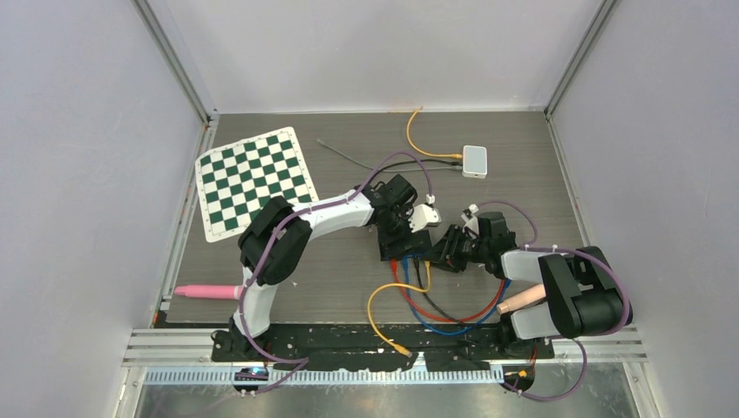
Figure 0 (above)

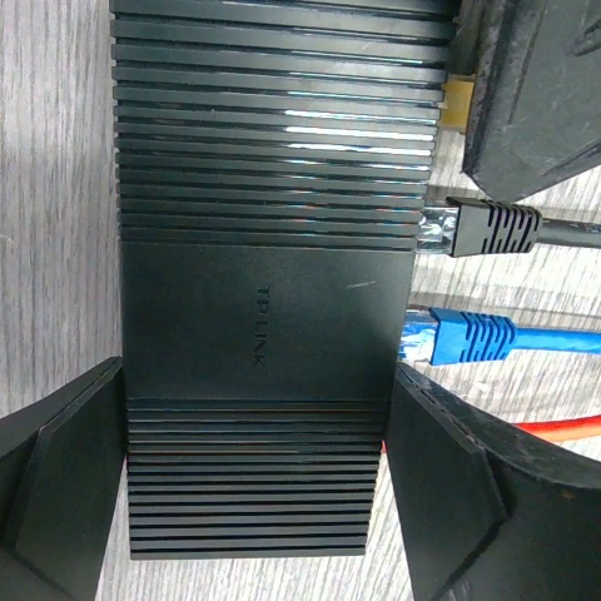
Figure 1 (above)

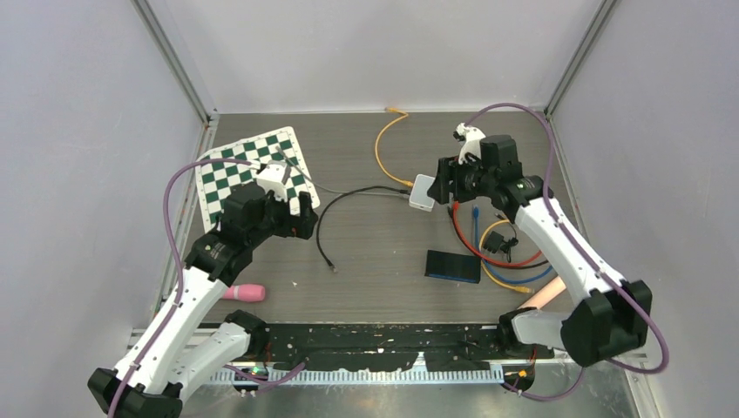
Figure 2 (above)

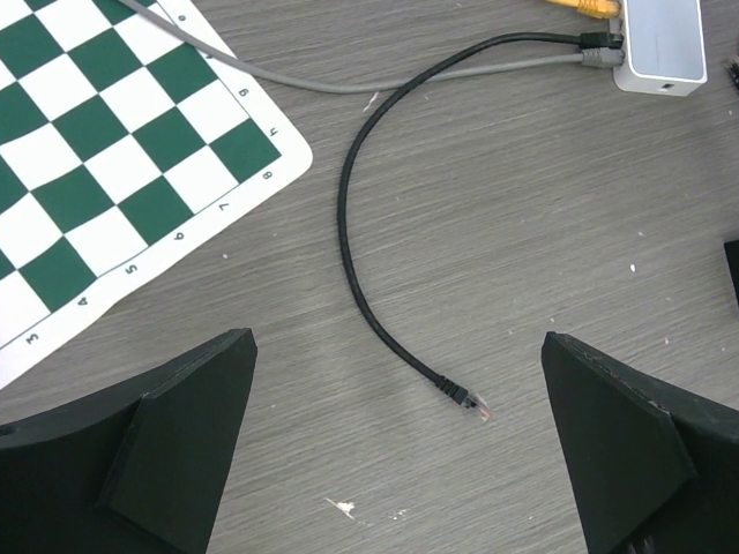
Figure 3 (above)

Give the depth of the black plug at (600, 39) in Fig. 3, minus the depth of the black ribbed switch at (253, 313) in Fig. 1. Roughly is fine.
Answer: 28cm
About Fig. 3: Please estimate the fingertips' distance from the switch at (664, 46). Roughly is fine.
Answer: 39cm
